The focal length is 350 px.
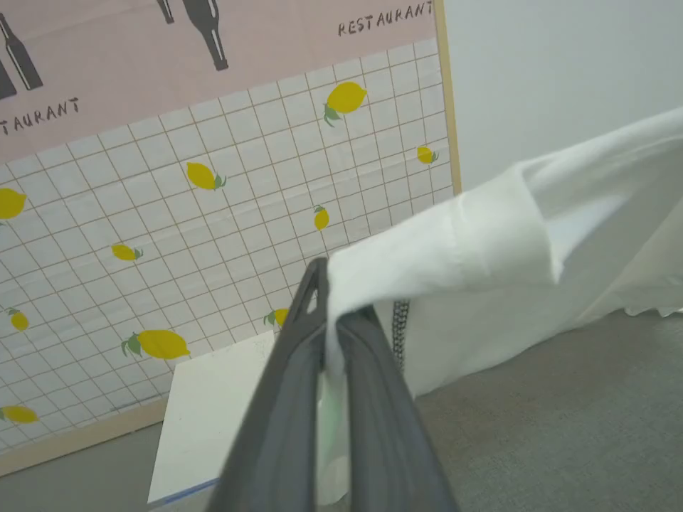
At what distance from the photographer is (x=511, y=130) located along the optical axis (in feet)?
2.979

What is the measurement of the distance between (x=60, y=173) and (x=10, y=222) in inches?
4.83

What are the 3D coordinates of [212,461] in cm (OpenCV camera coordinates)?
(-19.8, 31.5, 52.4)

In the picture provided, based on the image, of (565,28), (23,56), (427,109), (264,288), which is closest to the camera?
(23,56)

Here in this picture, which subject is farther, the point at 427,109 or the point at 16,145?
the point at 427,109

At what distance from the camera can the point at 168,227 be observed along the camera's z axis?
1.982 feet

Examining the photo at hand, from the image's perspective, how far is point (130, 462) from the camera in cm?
72.1

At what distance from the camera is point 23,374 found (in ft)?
2.121

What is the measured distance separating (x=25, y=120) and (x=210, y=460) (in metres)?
0.590

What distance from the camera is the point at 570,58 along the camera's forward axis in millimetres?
870

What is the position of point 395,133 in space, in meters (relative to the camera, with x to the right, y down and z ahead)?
(0.101, -0.232, 0.651)

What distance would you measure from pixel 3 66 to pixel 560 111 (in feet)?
3.866

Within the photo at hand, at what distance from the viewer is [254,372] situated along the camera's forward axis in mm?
668

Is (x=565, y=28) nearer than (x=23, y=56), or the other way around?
(x=23, y=56)

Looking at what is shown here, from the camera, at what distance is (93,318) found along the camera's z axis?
638 mm

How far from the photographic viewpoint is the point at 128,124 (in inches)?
20.36

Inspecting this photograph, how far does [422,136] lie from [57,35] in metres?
0.609

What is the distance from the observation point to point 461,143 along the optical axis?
2.875ft

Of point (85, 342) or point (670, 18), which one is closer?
point (85, 342)

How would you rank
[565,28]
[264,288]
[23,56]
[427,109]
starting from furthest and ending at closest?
[565,28]
[264,288]
[427,109]
[23,56]

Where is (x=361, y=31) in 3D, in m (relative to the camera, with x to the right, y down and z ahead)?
(0.034, -0.374, 0.562)

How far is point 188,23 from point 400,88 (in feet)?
1.194

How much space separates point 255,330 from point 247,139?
1.322 ft
